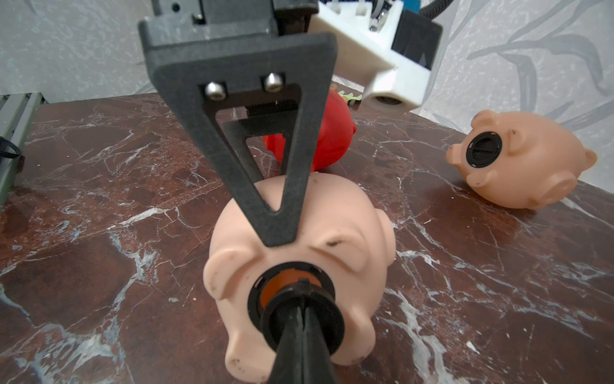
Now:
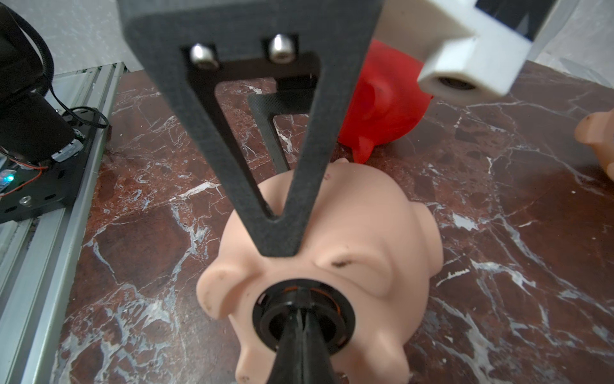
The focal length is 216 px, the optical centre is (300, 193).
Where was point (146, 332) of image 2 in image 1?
[79, 373]
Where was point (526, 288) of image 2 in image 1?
[434, 265]
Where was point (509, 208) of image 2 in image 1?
[416, 211]
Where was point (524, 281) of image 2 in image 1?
[432, 261]
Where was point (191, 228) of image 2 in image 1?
[136, 253]
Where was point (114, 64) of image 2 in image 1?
[28, 94]
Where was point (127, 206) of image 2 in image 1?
[48, 239]
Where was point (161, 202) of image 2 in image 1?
[97, 231]
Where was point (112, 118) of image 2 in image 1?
[26, 148]
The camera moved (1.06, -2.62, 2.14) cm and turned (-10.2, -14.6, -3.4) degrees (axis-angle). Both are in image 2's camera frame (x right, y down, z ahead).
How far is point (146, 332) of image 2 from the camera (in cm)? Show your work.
Match in image 1: (79, 373)
Lens distortion: small, but non-square pixels can throw off triangulation
Estimated depth ≈ 15.8 cm
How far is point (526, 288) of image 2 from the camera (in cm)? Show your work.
Match in image 1: (434, 265)
Lens distortion: small, but non-square pixels can throw off triangulation
Estimated depth ≈ 16.2 cm
